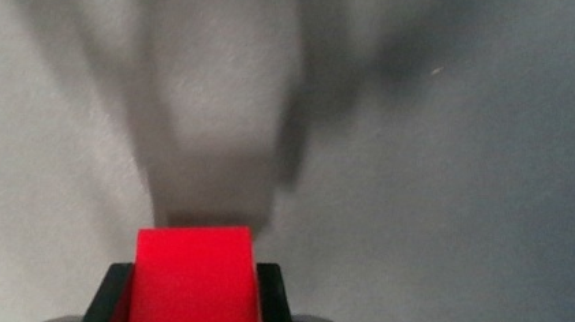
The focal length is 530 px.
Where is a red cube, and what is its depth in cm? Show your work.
Location: (194, 307)
Edges: (130, 310), (258, 307)
Span in pixels = √((258 - 130)² + (310 - 307)²) = 128 px
Real span ≈ 3.3 cm
Depth = focal length × real span / span in pixels = 530 × 3.3 / 128 = 13.7 cm
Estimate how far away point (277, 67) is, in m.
0.144
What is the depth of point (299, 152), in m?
0.160
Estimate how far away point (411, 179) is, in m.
0.166
